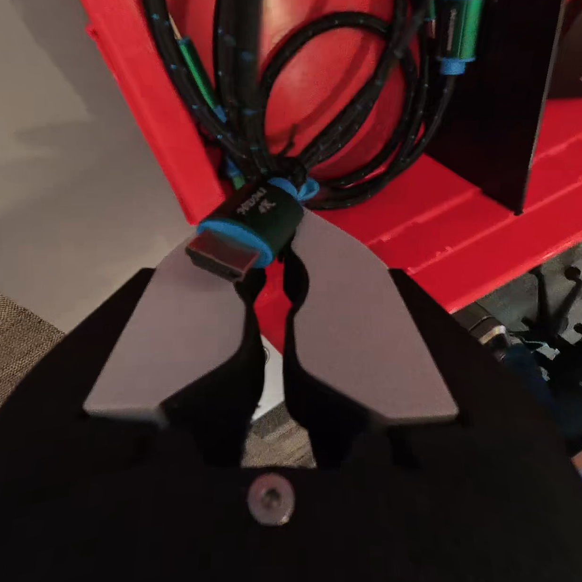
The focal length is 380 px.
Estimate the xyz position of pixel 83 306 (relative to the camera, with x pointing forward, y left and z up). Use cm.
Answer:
(21.6, 11.9, -0.7)

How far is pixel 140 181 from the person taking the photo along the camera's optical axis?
0.183 meters

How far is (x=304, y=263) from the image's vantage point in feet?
0.316

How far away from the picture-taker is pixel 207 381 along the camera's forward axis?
7.0 cm

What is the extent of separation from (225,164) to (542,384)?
72.81 inches

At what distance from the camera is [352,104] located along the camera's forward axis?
16.5cm

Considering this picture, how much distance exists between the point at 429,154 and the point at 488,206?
55mm

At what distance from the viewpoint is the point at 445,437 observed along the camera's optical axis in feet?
0.215

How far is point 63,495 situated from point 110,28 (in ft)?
0.383

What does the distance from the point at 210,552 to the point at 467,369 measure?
5.2 centimetres

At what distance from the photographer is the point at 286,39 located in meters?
0.165

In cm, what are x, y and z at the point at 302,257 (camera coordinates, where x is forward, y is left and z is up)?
(9.8, -0.3, 1.0)

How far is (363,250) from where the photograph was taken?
0.102 m

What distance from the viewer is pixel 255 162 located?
0.469 feet

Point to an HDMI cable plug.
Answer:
(244, 234)
